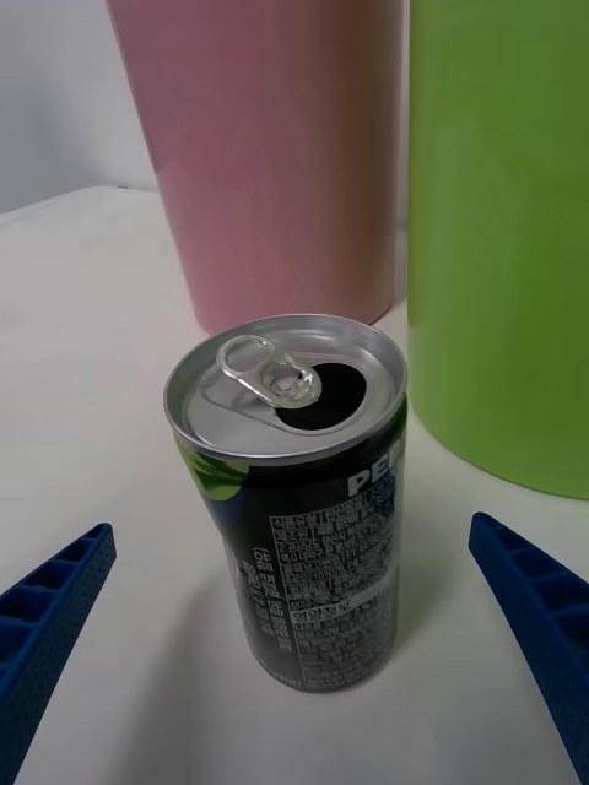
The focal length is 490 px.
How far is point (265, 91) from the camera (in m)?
0.221
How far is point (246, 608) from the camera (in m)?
0.127
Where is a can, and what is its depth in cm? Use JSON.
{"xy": [301, 491], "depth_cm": 8.9}
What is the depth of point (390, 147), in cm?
26.7
